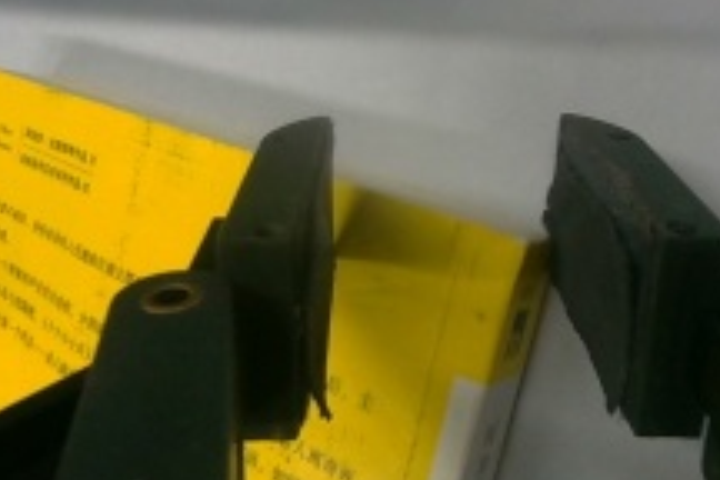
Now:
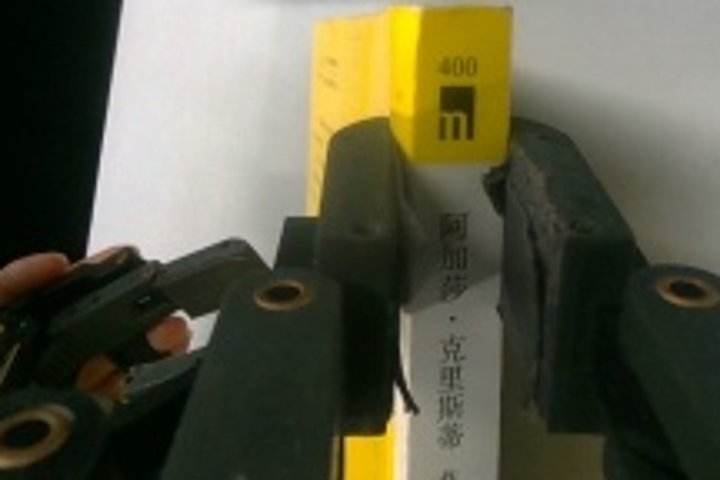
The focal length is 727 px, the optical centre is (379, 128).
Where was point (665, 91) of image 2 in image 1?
hidden
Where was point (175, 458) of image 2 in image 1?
on the gripper
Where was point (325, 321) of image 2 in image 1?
on the gripper
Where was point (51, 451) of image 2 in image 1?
on the gripper
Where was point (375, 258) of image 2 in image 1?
on the gripper
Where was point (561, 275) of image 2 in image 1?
on the gripper
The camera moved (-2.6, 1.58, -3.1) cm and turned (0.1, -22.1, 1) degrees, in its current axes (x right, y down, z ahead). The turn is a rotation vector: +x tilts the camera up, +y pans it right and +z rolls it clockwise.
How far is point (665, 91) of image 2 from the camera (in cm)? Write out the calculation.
Same point in image 1: hidden, so can't triangulate
Depth by eye ≈ 16.8 cm
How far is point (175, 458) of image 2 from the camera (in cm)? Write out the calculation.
Same point in image 1: it moves with the camera, so can't triangulate
Depth by eye ≈ 4.9 cm
